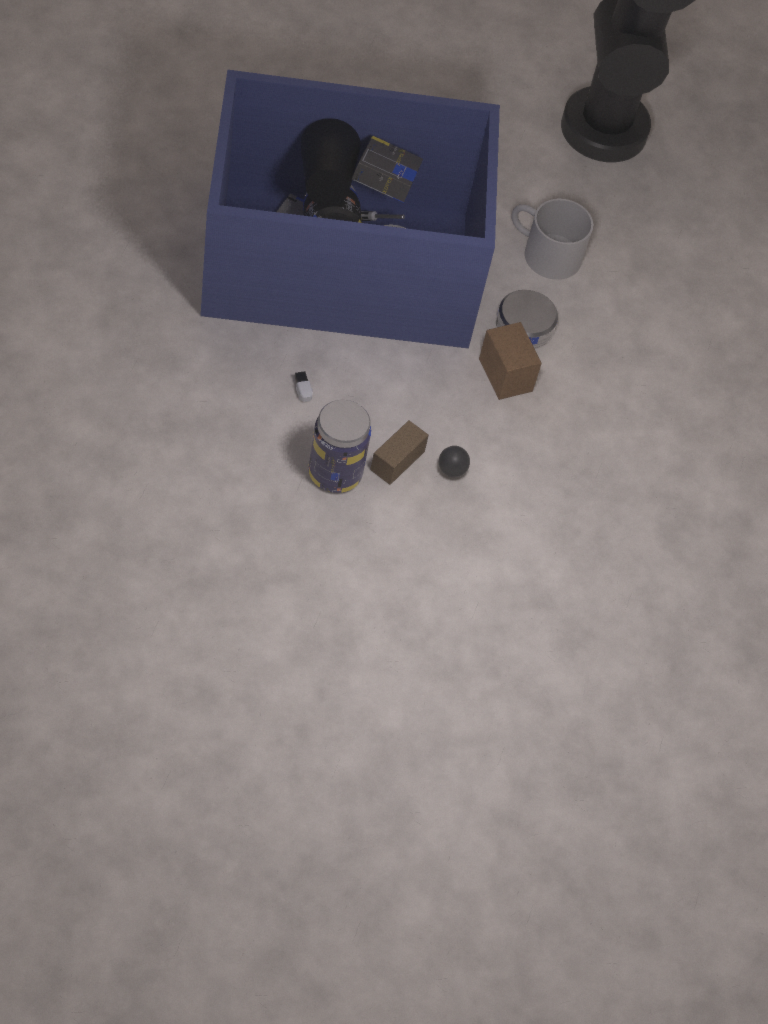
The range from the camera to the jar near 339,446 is 2.4 metres.
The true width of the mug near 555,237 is 0.1 metres.
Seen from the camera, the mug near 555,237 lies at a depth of 2.8 metres.
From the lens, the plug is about 2.6 metres away.
